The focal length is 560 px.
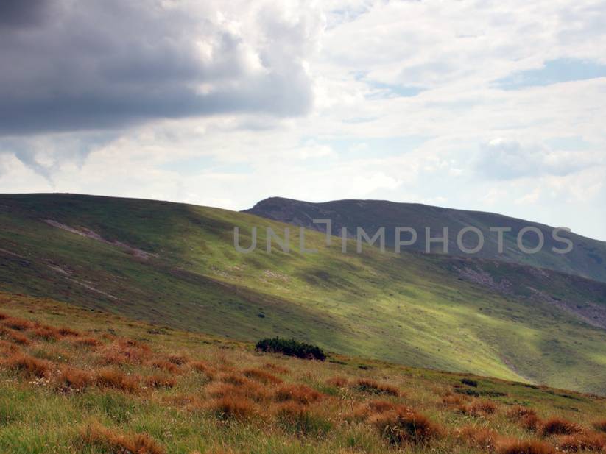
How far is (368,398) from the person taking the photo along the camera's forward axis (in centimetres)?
1578

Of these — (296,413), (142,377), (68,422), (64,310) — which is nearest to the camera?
(68,422)

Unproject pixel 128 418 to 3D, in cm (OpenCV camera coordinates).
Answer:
(-309, 354, 1101)

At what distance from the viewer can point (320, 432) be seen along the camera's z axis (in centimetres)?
1110

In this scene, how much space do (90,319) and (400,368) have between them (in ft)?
86.6

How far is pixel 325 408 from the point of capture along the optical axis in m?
12.9

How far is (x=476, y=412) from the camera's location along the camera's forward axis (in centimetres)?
1556

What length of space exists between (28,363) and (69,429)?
6.14 metres

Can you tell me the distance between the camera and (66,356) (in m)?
17.5

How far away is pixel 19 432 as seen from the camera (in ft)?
29.9

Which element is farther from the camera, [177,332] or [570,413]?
[177,332]

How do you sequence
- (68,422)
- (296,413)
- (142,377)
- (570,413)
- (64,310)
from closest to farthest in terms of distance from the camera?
(68,422), (296,413), (142,377), (570,413), (64,310)

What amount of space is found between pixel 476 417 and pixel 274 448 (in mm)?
7519

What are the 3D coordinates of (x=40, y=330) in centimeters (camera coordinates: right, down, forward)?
(-943, 390, 2284)

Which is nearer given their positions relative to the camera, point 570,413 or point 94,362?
point 94,362

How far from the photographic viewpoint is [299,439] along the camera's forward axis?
10306 millimetres

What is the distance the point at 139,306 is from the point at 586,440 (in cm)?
7778

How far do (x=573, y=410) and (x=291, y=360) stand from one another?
16.0 meters

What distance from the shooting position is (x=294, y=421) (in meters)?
11.6

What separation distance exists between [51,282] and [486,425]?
261ft

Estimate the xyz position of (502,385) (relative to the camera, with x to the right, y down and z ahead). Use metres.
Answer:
(20.24, 16.07, 53.88)

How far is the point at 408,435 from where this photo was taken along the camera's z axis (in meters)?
11.2
